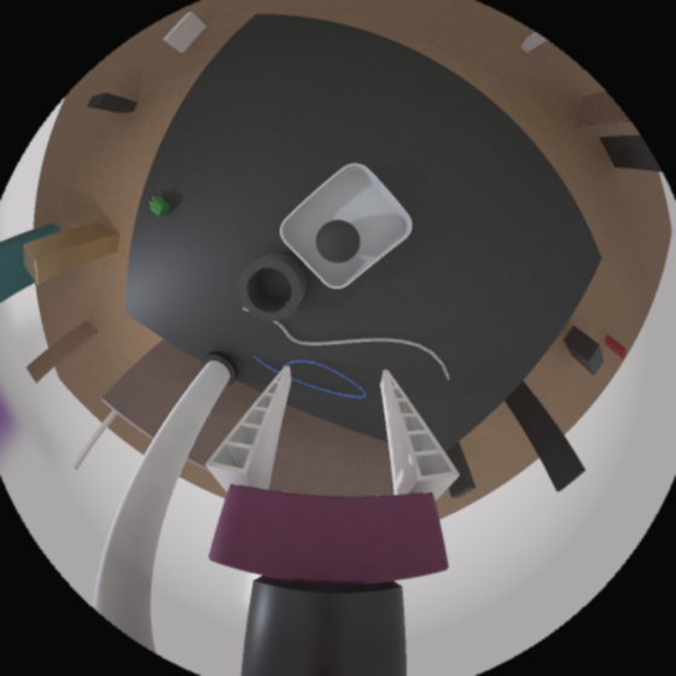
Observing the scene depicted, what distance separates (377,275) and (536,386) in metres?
2.335

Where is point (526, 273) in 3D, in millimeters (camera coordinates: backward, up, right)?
(-348, 137, 400)

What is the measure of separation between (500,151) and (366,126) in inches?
10.07

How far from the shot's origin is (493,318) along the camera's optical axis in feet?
1.319

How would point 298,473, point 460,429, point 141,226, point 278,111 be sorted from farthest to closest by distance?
point 298,473, point 460,429, point 141,226, point 278,111

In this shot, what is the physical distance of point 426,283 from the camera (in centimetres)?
37.8

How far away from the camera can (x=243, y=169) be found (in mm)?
288

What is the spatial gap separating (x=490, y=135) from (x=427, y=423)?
686 mm

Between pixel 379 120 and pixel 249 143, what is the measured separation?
22.1cm

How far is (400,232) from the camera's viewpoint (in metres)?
0.336

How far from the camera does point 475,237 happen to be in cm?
32.9

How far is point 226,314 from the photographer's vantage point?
1.376ft

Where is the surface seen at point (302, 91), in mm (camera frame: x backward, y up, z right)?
(-214, 416, -60)

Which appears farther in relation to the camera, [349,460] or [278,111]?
[349,460]

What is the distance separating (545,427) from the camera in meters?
1.018

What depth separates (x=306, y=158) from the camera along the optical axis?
28.3cm

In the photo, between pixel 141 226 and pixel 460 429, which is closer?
pixel 141 226
